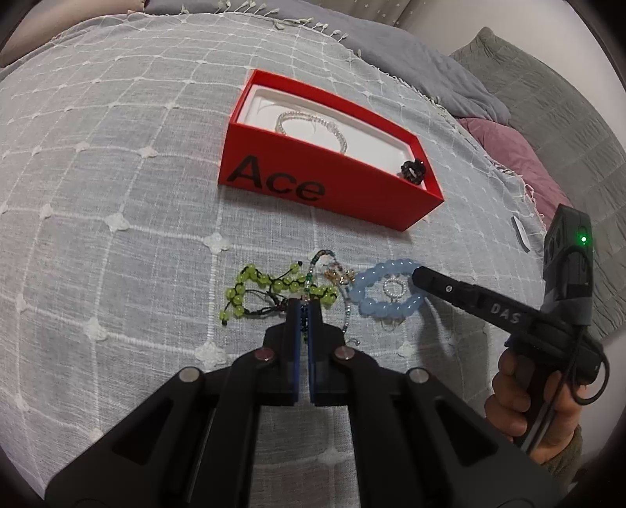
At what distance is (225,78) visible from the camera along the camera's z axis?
0.788 ft

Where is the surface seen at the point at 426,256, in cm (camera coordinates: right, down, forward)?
(12.4, 1.0, 21.9)

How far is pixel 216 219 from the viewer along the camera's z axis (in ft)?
0.51

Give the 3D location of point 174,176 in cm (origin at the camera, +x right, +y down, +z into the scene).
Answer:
(-9.6, -5.2, 15.7)

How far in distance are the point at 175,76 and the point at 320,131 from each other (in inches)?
8.43

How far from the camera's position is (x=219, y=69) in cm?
24.7

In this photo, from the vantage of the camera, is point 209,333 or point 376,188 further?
point 376,188

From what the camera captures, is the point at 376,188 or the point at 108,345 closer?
the point at 108,345

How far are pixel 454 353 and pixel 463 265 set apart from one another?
4.41 inches

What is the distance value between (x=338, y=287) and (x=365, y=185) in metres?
0.08

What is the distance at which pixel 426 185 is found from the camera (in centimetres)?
19.6

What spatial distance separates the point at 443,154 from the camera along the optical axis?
0.38 metres

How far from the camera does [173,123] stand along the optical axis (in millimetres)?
178

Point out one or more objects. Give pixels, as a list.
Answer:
- thin seed-bead strand [313, 274]

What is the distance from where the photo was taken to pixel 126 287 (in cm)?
11.1

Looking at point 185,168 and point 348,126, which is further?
point 348,126

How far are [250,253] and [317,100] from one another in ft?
0.49

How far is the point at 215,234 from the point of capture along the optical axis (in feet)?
0.49
